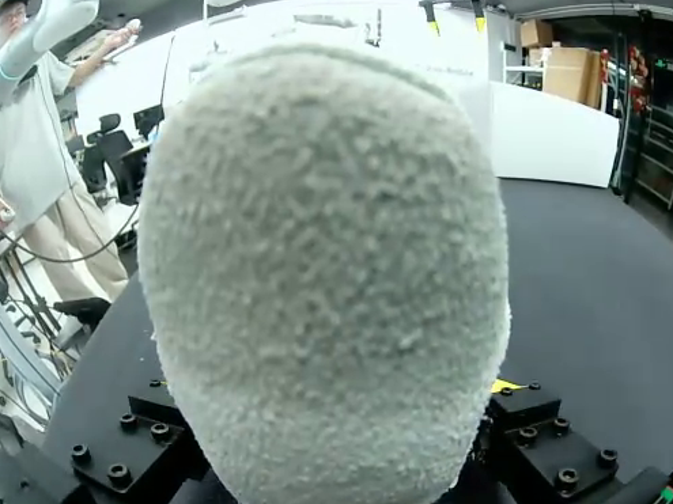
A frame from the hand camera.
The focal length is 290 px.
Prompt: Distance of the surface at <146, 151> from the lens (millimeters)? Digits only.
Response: 1487

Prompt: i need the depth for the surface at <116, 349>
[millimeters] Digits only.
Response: 145

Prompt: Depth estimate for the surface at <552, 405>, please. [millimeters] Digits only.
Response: 55

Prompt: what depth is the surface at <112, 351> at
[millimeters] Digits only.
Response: 144

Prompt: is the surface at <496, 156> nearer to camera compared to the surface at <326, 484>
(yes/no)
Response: no

